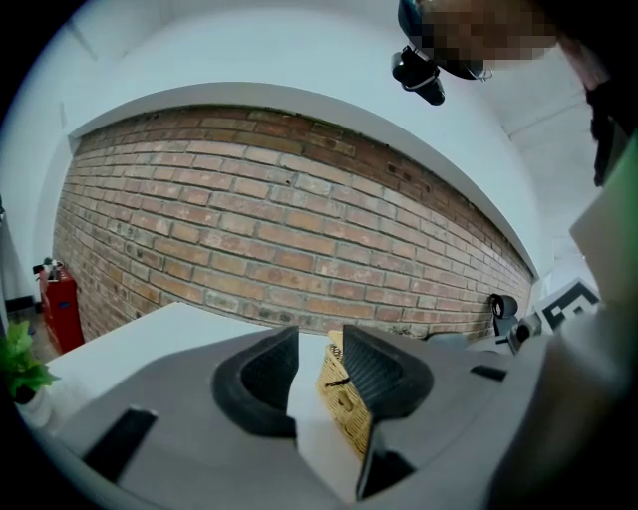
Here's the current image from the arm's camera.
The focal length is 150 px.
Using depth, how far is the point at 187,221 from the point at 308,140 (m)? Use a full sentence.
The distance of the point at 187,221 from the point at 308,140 is about 0.456 meters.
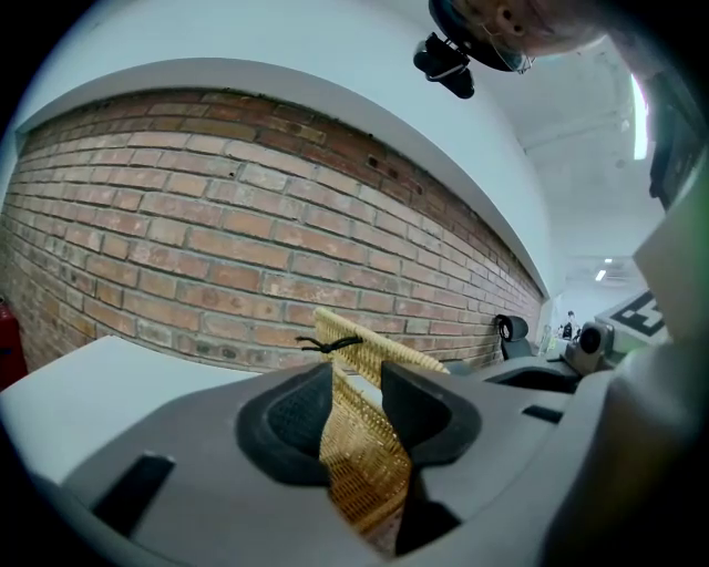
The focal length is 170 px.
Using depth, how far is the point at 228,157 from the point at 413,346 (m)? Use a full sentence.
The distance of the point at 228,157 from the point at 413,346 is about 0.741 meters.
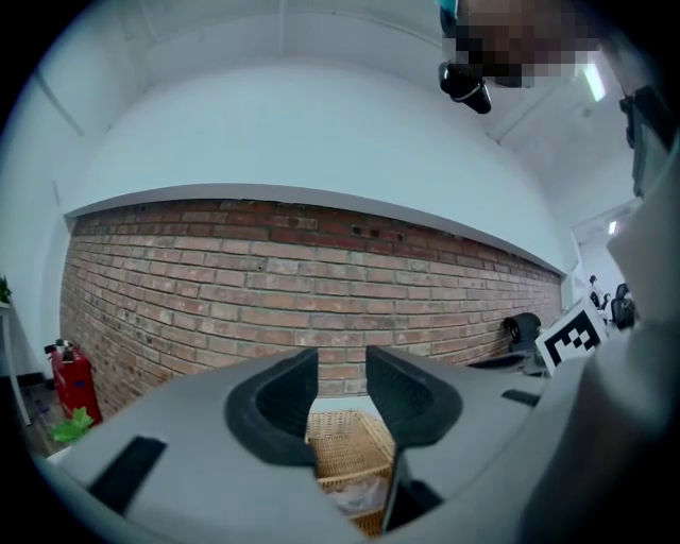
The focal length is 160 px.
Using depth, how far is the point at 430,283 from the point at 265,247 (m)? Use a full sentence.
The distance of the point at 430,283 from the point at 265,247 is about 0.665 meters.
